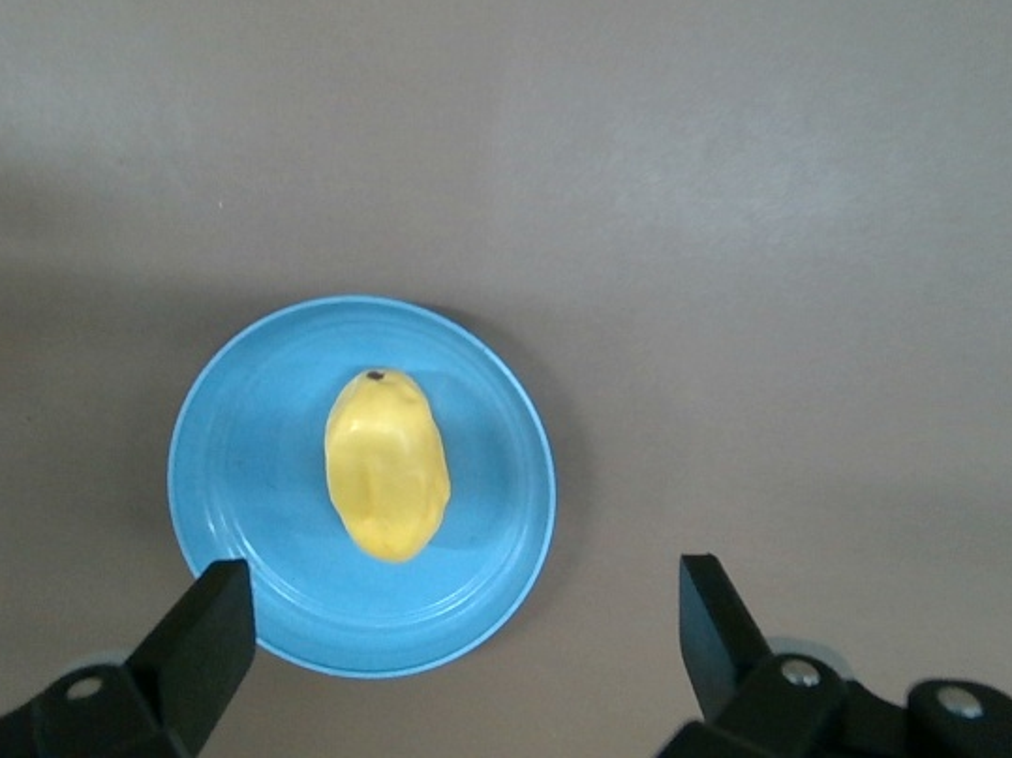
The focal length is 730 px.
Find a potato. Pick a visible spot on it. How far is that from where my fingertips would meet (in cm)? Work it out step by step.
Where the fingertips would meet: at (467, 575), depth ≈ 16.4 cm
Potato: at (385, 468), depth ≈ 31.9 cm
Forward = object depth − fingertip depth = 31.9 − 16.4 = 15.5 cm
Right of the fingertips ≈ -4.6 cm
Down from the fingertips ≈ 0.9 cm
Straight-line distance = √(forward² + right² + down²) = √(15.5² + (-4.6)² + 0.9²) = 16.2 cm
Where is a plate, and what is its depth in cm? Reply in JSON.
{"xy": [250, 439], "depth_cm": 38.2}
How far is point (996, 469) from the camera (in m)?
0.364
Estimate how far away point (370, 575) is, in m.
0.384
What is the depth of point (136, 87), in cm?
37.6
